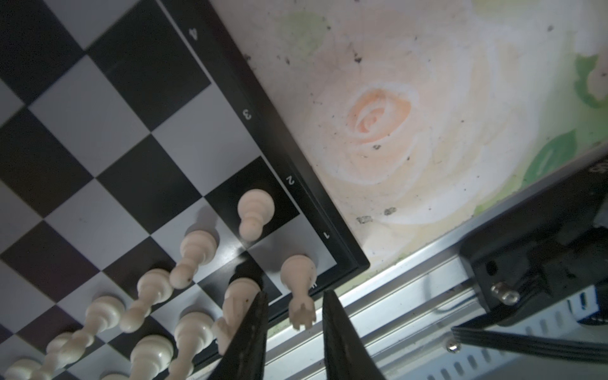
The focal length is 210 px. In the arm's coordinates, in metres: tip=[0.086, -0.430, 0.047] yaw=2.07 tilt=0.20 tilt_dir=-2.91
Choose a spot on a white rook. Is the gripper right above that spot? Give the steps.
White rook: at (298, 276)
Going straight down, the gripper lands at: (294, 306)
Gap right in the image: about 0.002 m
Gap up in the image: about 0.010 m
Image right, in the arm's axes = (cos(yaw), sin(yaw)) = (cos(2.07), sin(2.07)) = (-0.479, 0.878)
Image up, in the arm's axes = (-sin(yaw), cos(yaw)) = (-0.878, -0.479)
Move = gap right * image right + gap up * image up = 0.002 * (-0.479, 0.878) + 0.010 * (-0.878, -0.479) = (-0.010, -0.003) m
Goal = tip + move = (0.086, -0.430) + (-0.010, -0.003) = (0.076, -0.433) m
Length of the move = sqrt((-0.010)^2 + (-0.003)^2) = 0.010 m
Lined up (within 0.02 m)? 0.010 < 0.02, so yes
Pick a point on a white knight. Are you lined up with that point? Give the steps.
White knight: at (238, 296)
Going straight down, the gripper lands at: (294, 306)
Gap right in the image: about -0.026 m
Gap up in the image: about -0.002 m
Image right, in the arm's axes = (cos(yaw), sin(yaw)) = (cos(2.07), sin(2.07)) = (-0.479, 0.878)
Image up, in the arm's axes = (-sin(yaw), cos(yaw)) = (-0.878, -0.479)
Move = gap right * image right + gap up * image up = -0.026 * (-0.479, 0.878) + (-0.002) * (-0.878, -0.479) = (0.014, -0.022) m
Goal = tip + move = (0.086, -0.430) + (0.014, -0.022) = (0.100, -0.452) m
Length of the move = sqrt(0.014^2 + (-0.022)^2) = 0.026 m
Lined up (within 0.02 m)? 0.026 >= 0.02, so no
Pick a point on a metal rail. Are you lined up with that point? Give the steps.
Metal rail: at (411, 279)
Going straight down, the gripper lands at: (294, 306)
Gap right in the image: about 0.078 m
Gap up in the image: about -0.020 m (measured in the arm's xy plane; from this camera angle, the point appears above the landing spot)
Image right, in the arm's axes = (cos(yaw), sin(yaw)) = (cos(2.07), sin(2.07)) = (-0.479, 0.878)
Image up, in the arm's axes = (-sin(yaw), cos(yaw)) = (-0.878, -0.479)
Move = gap right * image right + gap up * image up = 0.078 * (-0.479, 0.878) + (-0.020) * (-0.878, -0.479) = (-0.020, 0.078) m
Goal = tip + move = (0.086, -0.430) + (-0.020, 0.078) = (0.066, -0.352) m
Length of the move = sqrt((-0.020)^2 + 0.078^2) = 0.081 m
Lined up (within 0.02 m)? 0.081 >= 0.02, so no
